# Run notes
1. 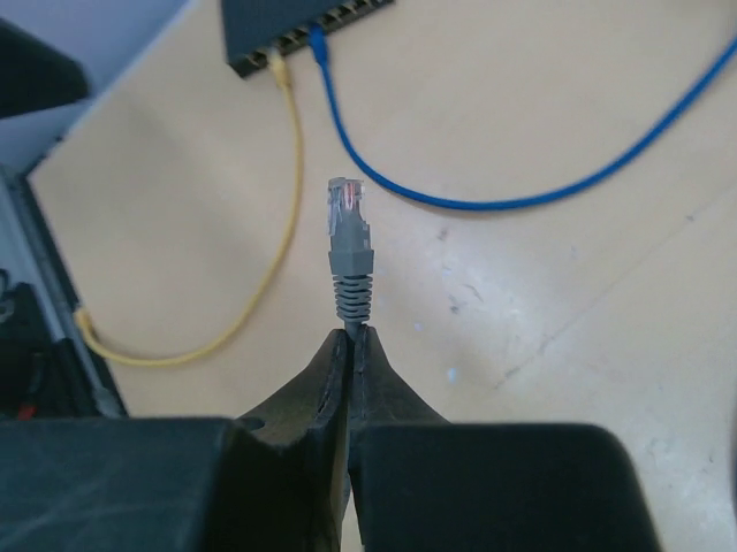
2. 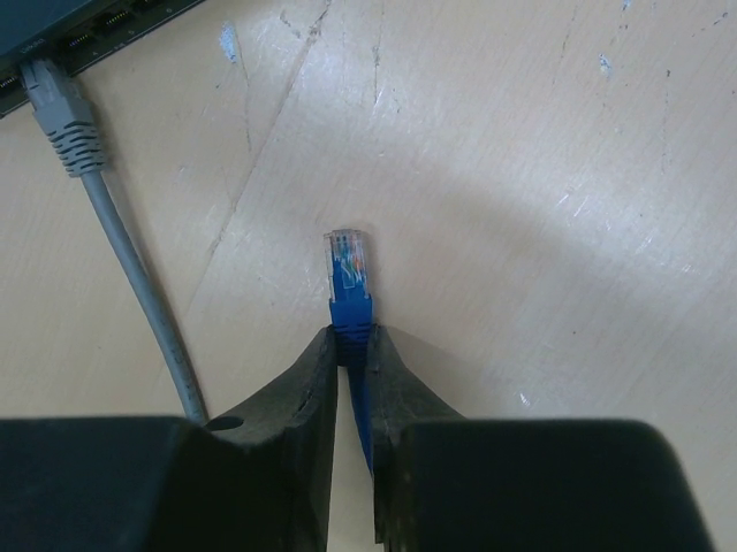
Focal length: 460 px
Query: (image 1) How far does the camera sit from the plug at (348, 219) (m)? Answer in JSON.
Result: {"answer_m": 0.137}
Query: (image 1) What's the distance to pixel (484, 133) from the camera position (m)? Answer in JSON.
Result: {"answer_m": 0.324}
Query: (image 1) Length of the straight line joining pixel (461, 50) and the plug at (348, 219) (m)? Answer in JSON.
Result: {"answer_m": 0.277}
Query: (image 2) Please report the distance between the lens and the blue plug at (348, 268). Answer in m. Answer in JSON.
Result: {"answer_m": 0.142}
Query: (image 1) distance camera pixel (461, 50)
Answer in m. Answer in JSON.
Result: {"answer_m": 0.350}
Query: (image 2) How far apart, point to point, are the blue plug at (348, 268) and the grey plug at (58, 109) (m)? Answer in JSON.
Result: {"answer_m": 0.102}
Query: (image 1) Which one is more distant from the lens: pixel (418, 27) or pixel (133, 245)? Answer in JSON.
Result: {"answer": "pixel (133, 245)"}
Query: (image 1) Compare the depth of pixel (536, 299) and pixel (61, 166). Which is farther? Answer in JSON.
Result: {"answer": "pixel (61, 166)"}
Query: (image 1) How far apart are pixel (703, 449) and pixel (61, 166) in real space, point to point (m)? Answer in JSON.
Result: {"answer_m": 0.624}
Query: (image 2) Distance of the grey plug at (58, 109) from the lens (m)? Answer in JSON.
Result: {"answer_m": 0.139}
